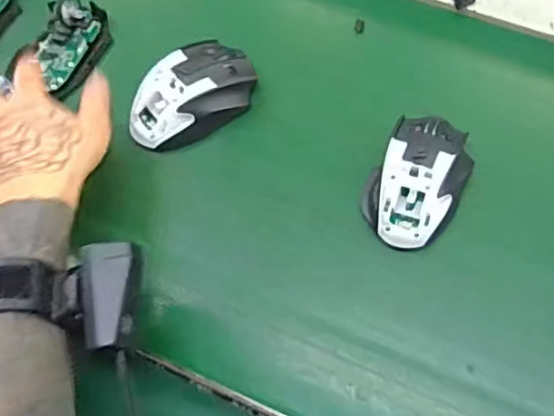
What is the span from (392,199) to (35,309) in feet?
0.799

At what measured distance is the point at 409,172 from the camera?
0.438 meters

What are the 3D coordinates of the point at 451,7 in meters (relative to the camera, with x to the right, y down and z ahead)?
(0.171, -0.197, 0.546)

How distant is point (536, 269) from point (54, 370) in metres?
0.344

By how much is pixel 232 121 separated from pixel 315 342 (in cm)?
21.7

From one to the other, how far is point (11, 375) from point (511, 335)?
323 millimetres

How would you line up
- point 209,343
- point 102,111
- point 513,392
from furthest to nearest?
point 102,111 → point 209,343 → point 513,392

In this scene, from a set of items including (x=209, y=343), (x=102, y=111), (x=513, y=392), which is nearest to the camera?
(x=513, y=392)

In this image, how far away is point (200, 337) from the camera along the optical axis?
0.443 m

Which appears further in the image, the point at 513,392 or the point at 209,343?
the point at 209,343

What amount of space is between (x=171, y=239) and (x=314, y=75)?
0.196 meters

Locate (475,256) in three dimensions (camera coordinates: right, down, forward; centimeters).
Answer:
(16.2, 4.0, 45.3)

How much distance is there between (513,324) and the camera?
424mm

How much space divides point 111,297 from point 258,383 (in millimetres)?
115

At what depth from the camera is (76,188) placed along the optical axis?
0.443 metres

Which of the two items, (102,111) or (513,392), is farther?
(102,111)

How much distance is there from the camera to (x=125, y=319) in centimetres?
39.2

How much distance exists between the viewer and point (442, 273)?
17.64 inches

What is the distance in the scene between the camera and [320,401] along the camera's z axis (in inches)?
15.95

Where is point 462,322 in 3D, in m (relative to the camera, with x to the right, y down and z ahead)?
(0.143, 0.088, 0.427)

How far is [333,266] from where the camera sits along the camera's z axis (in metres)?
0.465

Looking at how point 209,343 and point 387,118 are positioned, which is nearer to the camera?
point 209,343

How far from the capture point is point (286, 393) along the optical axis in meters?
0.411
